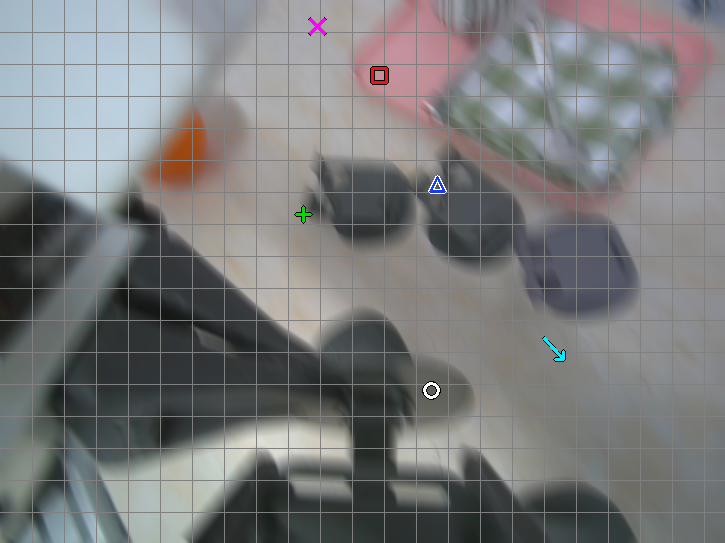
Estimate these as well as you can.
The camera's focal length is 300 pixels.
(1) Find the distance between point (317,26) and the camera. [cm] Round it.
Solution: I'd say 41 centimetres.
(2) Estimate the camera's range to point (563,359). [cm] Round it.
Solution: The depth is 23 centimetres.
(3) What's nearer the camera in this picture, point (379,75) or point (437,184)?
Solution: Point (437,184).
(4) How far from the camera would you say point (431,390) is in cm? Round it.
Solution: 11 centimetres, roughly.
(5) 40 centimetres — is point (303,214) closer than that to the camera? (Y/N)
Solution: Y
